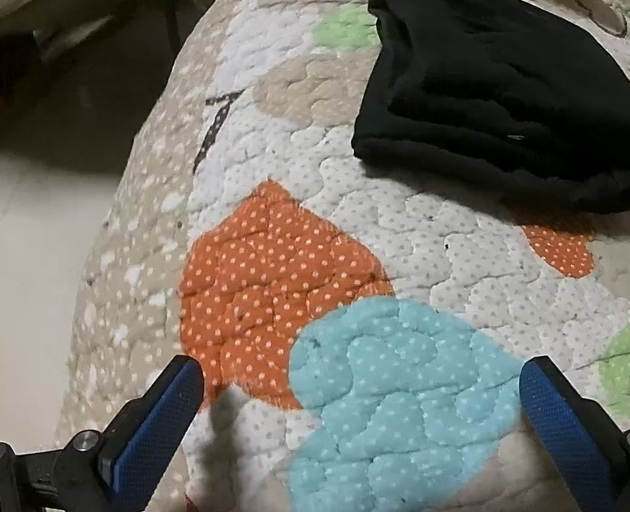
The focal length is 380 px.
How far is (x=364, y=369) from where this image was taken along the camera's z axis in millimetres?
128

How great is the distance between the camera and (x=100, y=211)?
597mm

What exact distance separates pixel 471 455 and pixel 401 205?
107 millimetres

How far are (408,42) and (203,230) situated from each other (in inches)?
5.30

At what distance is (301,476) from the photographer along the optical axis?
109 mm

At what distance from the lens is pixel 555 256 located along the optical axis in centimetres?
15.6

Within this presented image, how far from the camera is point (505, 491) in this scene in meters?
0.101

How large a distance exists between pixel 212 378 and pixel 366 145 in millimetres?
115

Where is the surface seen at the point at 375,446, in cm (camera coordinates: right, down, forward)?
(1.8, 6.4, 11.3)

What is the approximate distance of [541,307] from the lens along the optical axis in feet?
0.468

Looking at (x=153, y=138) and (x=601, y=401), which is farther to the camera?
(x=153, y=138)

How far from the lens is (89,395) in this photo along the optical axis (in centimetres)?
15.2

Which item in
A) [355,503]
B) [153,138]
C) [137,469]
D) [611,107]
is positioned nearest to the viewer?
[137,469]

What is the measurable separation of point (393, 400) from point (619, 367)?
110 millimetres

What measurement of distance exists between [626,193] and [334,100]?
170 mm

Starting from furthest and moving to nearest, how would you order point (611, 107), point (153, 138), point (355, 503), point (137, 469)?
point (153, 138) → point (611, 107) → point (355, 503) → point (137, 469)

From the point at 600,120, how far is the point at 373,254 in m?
0.124

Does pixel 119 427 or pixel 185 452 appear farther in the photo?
pixel 185 452

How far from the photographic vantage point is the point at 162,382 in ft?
0.322

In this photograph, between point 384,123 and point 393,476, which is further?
point 384,123

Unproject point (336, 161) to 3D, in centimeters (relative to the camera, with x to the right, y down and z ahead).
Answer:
(1.0, -4.5, 17.7)

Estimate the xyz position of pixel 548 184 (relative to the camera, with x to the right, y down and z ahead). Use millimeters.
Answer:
(111, -34, 154)

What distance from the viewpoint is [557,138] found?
0.140 metres
